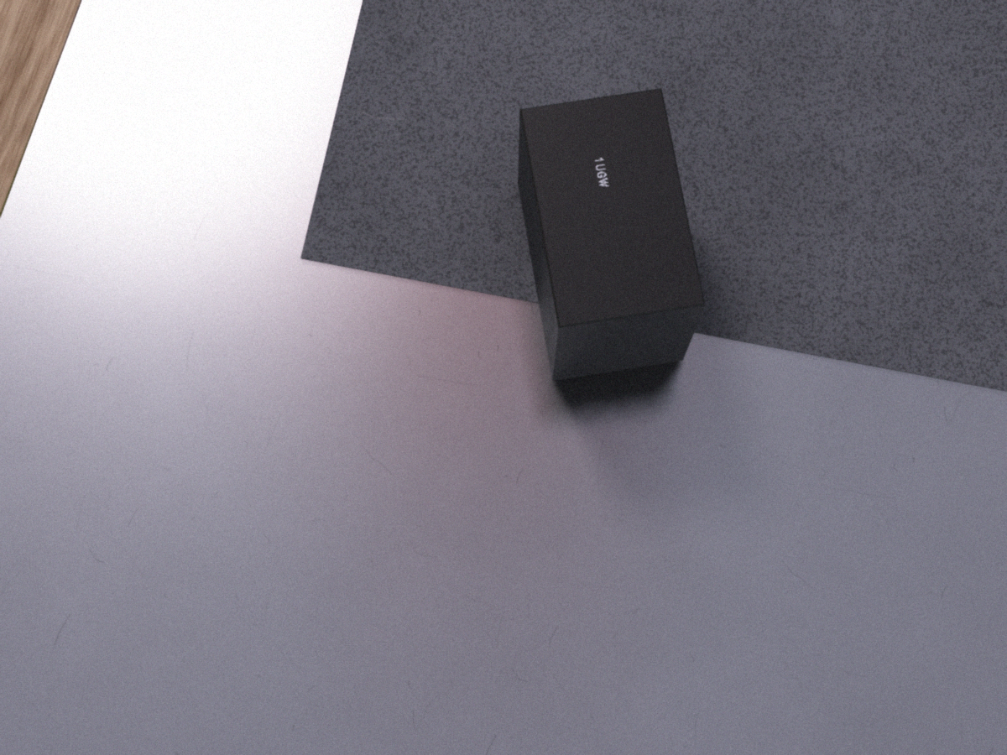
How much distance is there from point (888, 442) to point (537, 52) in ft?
0.814

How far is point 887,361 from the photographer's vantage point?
0.748m

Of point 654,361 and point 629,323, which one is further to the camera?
point 654,361

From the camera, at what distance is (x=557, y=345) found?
2.253 ft

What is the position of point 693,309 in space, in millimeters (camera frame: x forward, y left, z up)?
(668, -78, 28)

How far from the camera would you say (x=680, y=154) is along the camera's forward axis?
77.3 cm

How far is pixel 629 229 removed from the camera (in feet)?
2.203

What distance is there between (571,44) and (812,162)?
0.422 feet

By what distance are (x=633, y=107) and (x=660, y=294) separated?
0.271 feet

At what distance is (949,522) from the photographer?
2.396ft

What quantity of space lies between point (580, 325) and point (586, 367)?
0.069m

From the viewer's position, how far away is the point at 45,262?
76.1 cm

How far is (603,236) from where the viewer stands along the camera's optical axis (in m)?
0.671

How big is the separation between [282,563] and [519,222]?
192 millimetres

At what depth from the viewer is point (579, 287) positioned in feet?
2.183

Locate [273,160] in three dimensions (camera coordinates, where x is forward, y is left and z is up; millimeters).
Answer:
(773, 109, 103)

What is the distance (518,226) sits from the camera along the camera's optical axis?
76.4cm

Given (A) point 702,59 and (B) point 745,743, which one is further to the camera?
(A) point 702,59

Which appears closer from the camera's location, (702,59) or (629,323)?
(629,323)

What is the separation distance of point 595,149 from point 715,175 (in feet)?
0.358

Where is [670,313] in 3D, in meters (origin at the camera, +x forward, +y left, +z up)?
(0.667, -0.068, 0.026)
